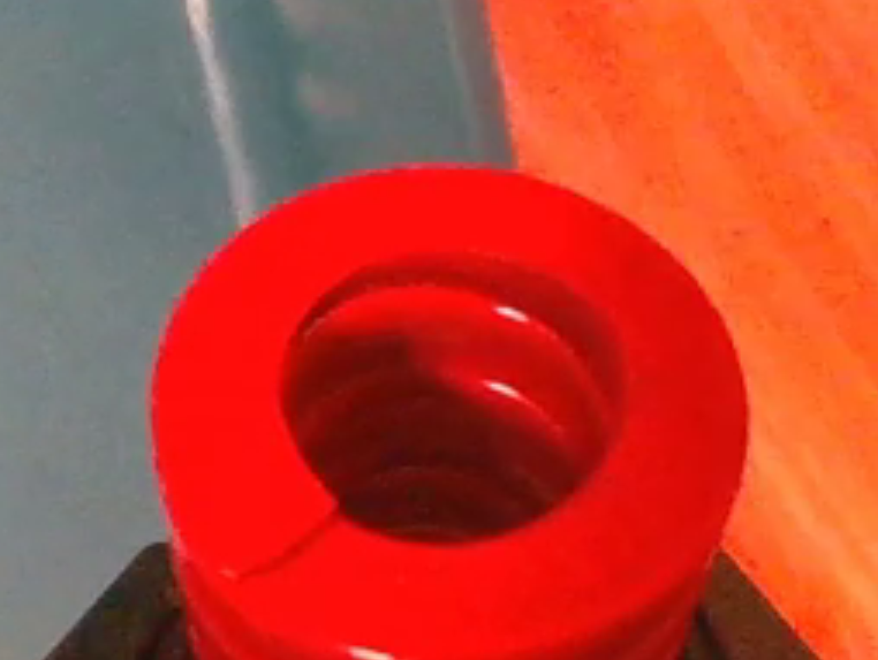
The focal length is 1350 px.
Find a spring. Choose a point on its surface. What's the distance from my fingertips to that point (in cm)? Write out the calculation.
Where the fingertips would meet: at (436, 598), depth: about 9.6 cm
Spring: at (447, 402), depth: about 8.0 cm
Ahead = object depth - fingertip depth = 8.0 - 9.6 = -1.6 cm
Right of the fingertips: about 0.0 cm
Down from the fingertips: about -1.7 cm
Straight-line distance = sqrt(ahead^2 + right^2 + down^2) = sqrt((-1.6)^2 + 0.0^2 + (-1.7)^2) = 2.3 cm
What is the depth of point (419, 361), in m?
0.078
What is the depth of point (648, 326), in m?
0.069
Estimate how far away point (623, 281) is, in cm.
7.1
